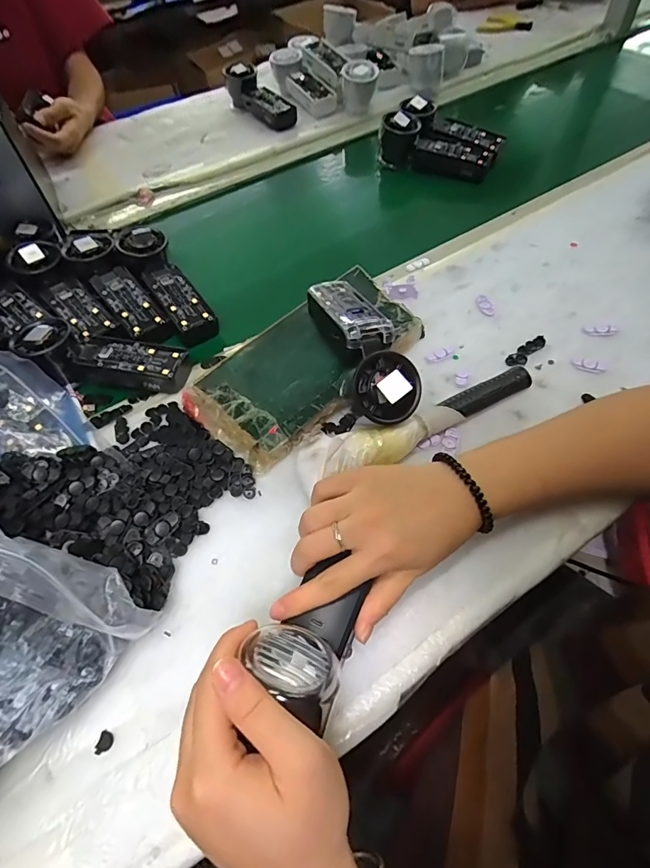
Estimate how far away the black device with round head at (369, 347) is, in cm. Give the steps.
Opposite edges: (329, 281), (348, 430)
Actual size: about 13.3 cm
Size in the image = sqrt((348 - 329)^2 + (430 - 281)^2) = 150 px
Focal length: about 430 px
Depth = focal length * actual size / size in the image = 430 * 13.3 / 150 = 38.1 cm
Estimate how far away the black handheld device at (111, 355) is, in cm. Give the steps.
Opposite edges: (10, 337), (186, 381)
Actual size: about 17.9 cm
Size in the image = sqrt((186 - 10)^2 + (381 - 337)^2) = 181 px
Depth = focal length * actual size / size in the image = 430 * 17.9 / 181 = 42.5 cm
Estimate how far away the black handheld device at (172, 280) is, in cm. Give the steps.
Opposite edges: (131, 228), (204, 342)
Actual size: about 14.8 cm
Size in the image = sqrt((204 - 131)^2 + (342 - 228)^2) = 135 px
Depth = focal length * actual size / size in the image = 430 * 14.8 / 135 = 47.1 cm
